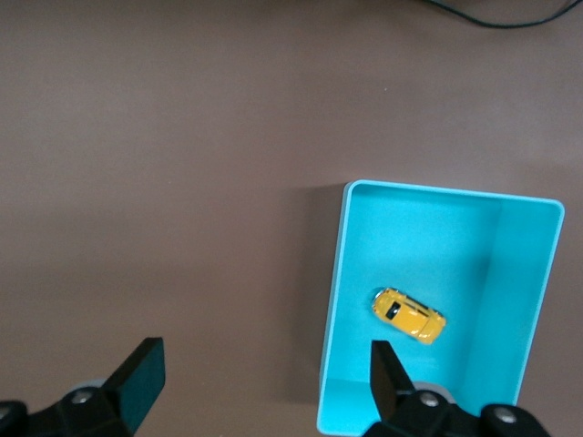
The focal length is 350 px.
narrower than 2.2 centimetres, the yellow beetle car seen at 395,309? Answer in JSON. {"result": false}
